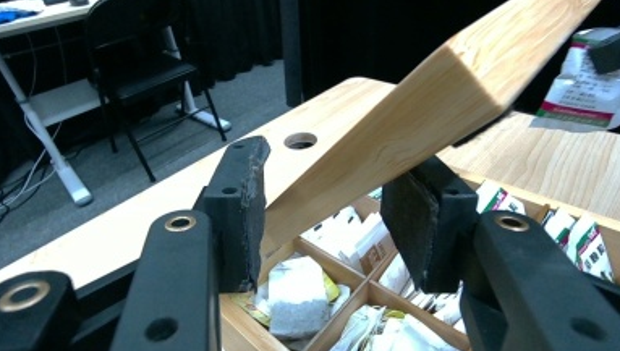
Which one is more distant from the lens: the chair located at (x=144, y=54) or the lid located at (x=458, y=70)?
My answer is the chair.
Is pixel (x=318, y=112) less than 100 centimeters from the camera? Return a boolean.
True
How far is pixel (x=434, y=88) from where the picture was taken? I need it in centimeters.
The depth is 6.3 centimeters.
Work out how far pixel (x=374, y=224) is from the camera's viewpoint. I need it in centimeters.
About 27.6 centimeters from the camera.
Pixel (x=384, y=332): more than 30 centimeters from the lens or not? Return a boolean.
False
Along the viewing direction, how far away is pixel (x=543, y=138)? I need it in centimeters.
Pixel (x=543, y=138) sits about 48.2 centimeters away.
